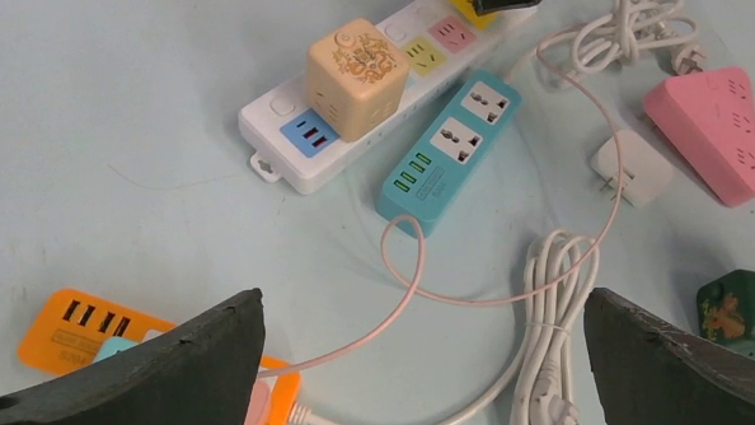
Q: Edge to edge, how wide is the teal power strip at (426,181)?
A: about 0.048 m
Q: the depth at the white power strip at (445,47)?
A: about 0.478 m
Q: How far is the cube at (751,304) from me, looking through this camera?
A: about 0.401 m
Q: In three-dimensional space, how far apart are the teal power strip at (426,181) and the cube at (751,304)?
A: about 0.258 m
